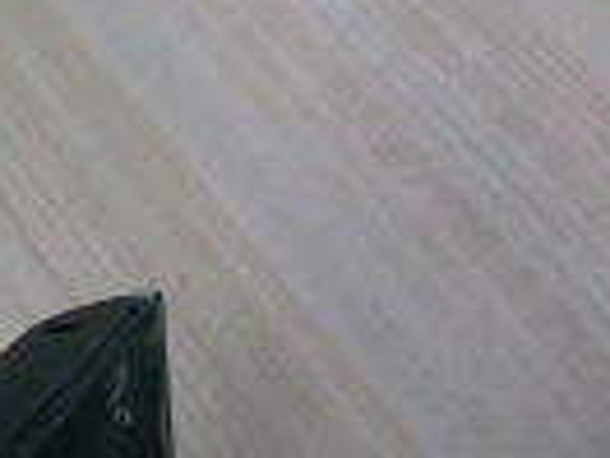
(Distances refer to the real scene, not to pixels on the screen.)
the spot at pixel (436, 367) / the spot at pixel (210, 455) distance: 31 mm
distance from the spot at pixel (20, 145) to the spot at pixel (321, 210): 44 mm
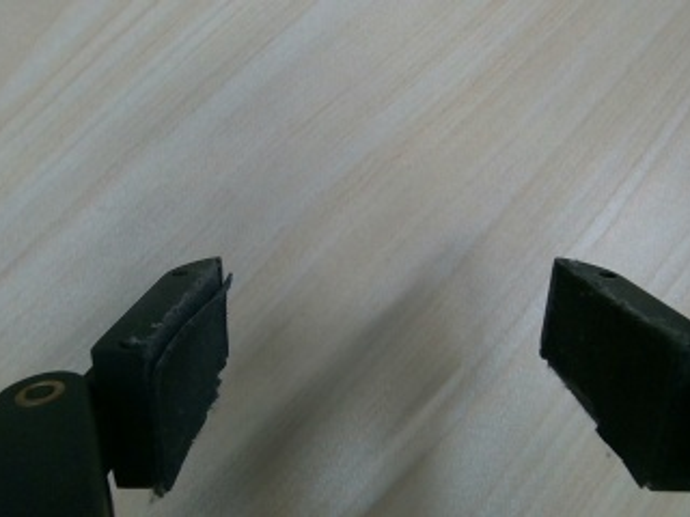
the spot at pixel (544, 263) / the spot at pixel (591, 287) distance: 53 mm
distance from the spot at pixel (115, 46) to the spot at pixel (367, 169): 79 mm
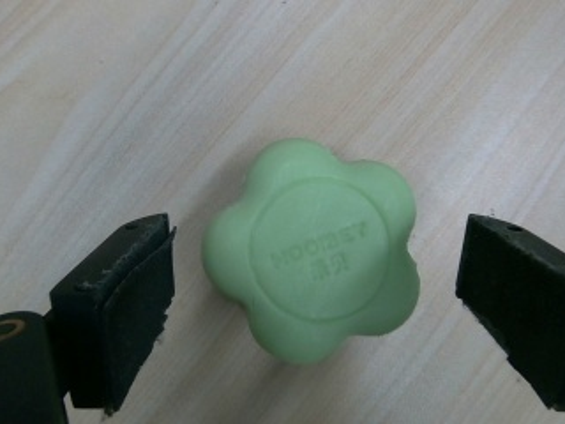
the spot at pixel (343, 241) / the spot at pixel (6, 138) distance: 123 mm
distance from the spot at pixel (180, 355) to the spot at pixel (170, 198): 56 mm
